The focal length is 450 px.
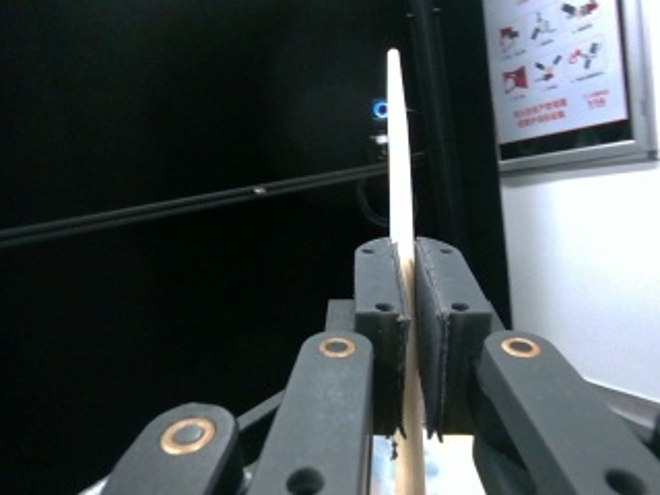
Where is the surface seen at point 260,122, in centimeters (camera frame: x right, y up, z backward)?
(-20.9, 38.4, -140.0)

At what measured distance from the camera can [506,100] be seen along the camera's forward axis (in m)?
1.641

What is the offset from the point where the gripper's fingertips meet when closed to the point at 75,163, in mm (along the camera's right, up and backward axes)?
(-655, 217, -1065)

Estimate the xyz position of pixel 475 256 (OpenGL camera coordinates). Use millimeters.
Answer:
(556, -35, -1671)

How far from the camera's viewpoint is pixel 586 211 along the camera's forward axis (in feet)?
4.911

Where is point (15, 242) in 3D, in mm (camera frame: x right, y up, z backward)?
(-746, 12, -1125)

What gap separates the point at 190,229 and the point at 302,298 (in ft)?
1.414

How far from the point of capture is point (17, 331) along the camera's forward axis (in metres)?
1.156

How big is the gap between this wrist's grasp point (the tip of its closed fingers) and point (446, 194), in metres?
1.564

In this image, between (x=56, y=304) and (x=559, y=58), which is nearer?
(x=56, y=304)

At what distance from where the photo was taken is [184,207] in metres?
1.303

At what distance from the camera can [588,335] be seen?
161.5cm

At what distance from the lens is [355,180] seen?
1.576m

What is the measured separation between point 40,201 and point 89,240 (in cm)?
14.1

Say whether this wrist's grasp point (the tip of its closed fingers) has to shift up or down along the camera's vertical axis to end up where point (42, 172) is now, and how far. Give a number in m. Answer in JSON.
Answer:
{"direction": "up", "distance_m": 0.190}

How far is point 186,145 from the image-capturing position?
1.300 m

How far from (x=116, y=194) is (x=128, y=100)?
0.253 meters

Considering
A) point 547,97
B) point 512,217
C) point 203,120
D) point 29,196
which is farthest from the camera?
point 512,217

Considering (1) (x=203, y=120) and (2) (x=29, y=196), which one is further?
(1) (x=203, y=120)

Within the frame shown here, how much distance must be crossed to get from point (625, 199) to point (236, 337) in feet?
4.351

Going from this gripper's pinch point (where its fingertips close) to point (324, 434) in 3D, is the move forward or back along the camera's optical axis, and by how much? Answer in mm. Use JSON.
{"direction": "back", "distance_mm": 53}

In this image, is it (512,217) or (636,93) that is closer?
(636,93)

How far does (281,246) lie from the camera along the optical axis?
1477 millimetres

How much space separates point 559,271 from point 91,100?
1.624 metres

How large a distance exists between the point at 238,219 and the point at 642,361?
57.03 inches

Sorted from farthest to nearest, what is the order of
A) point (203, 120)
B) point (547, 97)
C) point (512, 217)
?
point (512, 217)
point (547, 97)
point (203, 120)

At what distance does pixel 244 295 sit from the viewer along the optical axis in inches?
56.30
